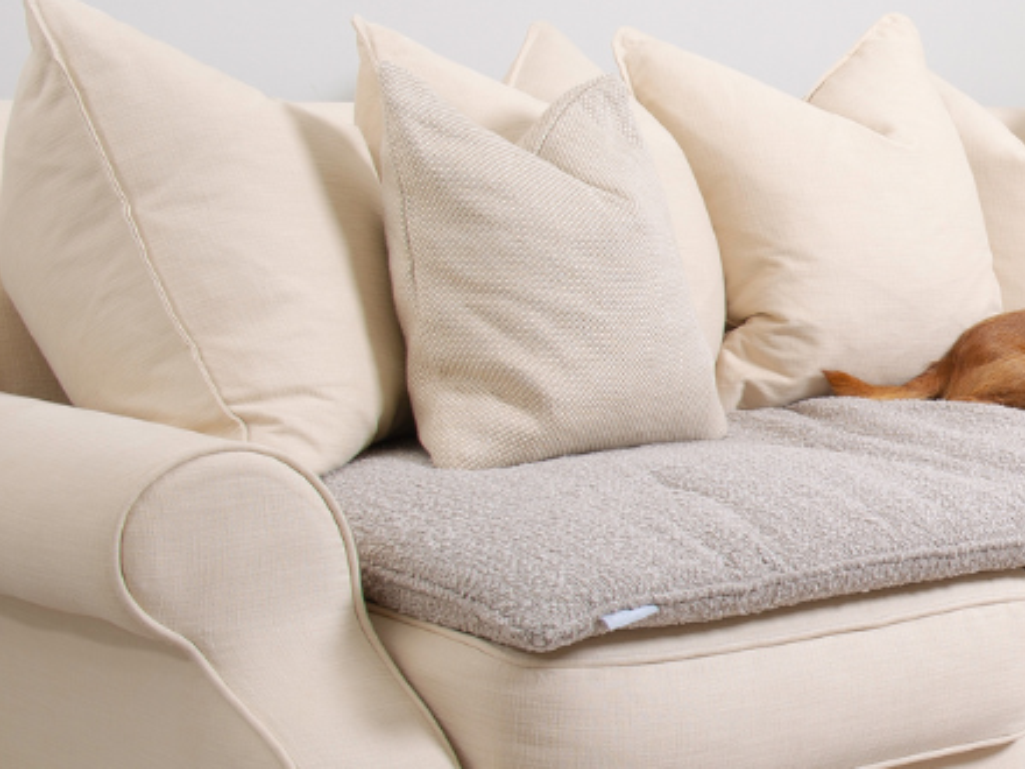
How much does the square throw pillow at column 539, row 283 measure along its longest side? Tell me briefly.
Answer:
My estimate is 0.5 m.
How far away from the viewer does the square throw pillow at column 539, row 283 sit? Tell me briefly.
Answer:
2.2 m from the camera.
